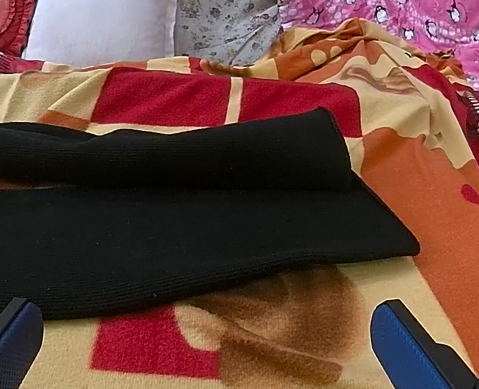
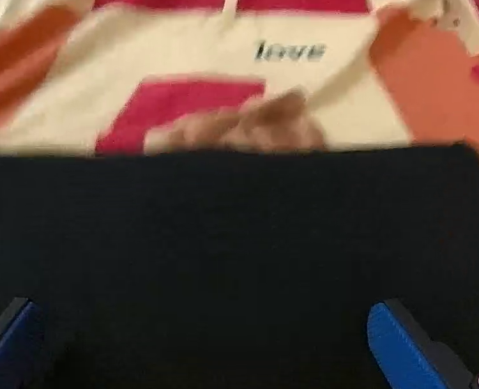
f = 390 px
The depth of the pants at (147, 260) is 133 millimetres.
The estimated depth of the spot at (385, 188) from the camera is 152 millimetres.
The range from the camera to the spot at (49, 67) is 269 millimetres.
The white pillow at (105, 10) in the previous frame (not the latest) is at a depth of 792 millimetres.
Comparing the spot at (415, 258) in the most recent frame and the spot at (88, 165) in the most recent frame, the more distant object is the spot at (88, 165) in the most recent frame.
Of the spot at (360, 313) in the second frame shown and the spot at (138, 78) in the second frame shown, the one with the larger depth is the spot at (138, 78) in the second frame shown.
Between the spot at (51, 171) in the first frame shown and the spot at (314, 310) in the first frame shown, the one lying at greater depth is the spot at (51, 171) in the first frame shown.
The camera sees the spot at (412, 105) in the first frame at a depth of 394 millimetres.
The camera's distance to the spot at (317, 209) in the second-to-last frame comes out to 247 millimetres.
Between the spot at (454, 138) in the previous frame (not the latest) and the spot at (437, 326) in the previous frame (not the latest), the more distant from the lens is the spot at (454, 138) in the previous frame (not the latest).
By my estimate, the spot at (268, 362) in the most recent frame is 111 millimetres from the camera.
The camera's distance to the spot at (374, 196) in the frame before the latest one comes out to 259 millimetres.
